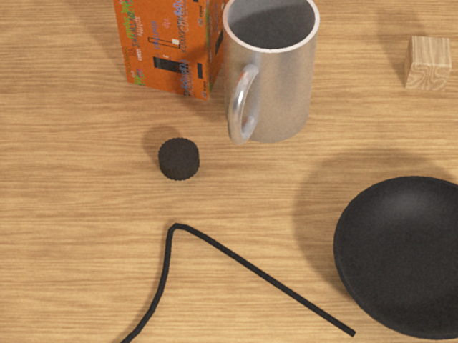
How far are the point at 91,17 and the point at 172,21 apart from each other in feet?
0.487

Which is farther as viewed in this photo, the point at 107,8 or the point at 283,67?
the point at 107,8

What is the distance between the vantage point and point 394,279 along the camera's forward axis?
0.538 metres

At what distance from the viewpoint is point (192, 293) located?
0.538m

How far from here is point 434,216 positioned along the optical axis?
560mm

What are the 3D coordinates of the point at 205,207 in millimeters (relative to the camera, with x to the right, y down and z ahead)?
(-18, 27, 578)

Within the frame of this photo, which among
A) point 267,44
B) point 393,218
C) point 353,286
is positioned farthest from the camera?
point 267,44

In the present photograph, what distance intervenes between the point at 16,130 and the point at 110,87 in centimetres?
8.5

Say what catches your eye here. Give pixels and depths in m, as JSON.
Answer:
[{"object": "cap", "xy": [179, 158], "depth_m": 0.587}, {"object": "mug", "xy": [268, 69], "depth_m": 0.542}]

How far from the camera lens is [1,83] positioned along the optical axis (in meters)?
0.650

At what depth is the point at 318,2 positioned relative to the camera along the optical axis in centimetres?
70.2

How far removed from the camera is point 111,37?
68.0cm

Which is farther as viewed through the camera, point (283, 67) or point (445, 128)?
point (445, 128)

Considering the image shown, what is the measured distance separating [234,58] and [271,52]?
34mm

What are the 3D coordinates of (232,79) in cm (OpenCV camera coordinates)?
(0.2, -6.8, 57.2)

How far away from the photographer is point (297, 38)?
1.952 ft

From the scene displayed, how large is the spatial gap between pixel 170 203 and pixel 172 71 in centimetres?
11.0

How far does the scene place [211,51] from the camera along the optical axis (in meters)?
0.611
